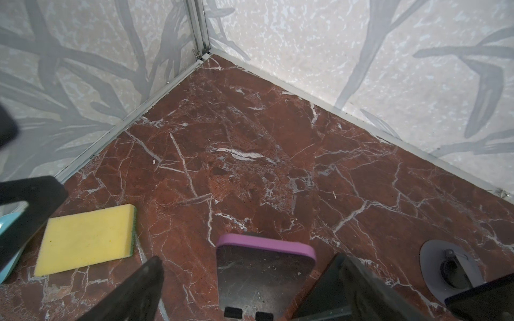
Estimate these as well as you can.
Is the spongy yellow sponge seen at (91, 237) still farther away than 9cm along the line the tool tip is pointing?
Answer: Yes
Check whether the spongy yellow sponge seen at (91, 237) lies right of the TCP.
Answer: No
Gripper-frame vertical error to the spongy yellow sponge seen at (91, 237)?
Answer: Down: 11.7cm
